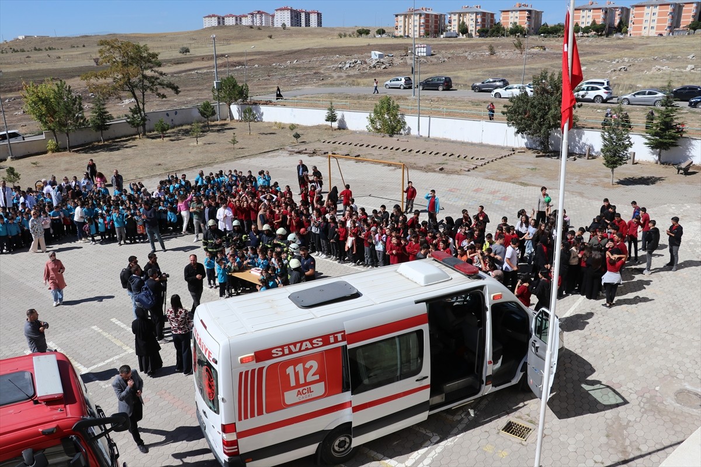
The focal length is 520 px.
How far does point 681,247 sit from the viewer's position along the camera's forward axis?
1561 centimetres

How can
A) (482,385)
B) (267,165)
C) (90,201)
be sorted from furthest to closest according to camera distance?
(267,165)
(90,201)
(482,385)

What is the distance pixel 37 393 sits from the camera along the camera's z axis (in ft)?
18.1

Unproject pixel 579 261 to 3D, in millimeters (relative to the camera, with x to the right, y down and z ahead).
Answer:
(5425, 670, 12398)

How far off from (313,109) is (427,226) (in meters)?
27.9

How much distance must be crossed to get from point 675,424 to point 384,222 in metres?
8.80

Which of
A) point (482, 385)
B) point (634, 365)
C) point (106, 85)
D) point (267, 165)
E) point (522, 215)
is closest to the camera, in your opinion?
point (482, 385)

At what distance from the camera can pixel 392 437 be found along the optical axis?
8.12 metres

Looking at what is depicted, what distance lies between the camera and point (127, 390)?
768cm

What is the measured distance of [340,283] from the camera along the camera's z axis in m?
7.80

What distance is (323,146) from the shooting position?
33.5 m

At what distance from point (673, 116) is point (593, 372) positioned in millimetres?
20092

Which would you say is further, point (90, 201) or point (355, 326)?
point (90, 201)

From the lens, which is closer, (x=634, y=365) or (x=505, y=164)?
(x=634, y=365)

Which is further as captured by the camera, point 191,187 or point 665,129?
point 665,129

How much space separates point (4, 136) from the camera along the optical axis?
3609 centimetres

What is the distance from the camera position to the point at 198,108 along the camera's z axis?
136ft

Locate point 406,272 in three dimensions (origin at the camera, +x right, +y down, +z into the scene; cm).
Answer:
(89, 61, 827)

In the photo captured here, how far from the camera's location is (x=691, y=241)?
53.0 ft

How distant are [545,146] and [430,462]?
25185 mm

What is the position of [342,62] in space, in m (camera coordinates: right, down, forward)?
(-1.18, -25.63, 78.31)

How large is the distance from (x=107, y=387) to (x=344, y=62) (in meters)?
73.2

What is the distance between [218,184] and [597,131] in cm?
2038
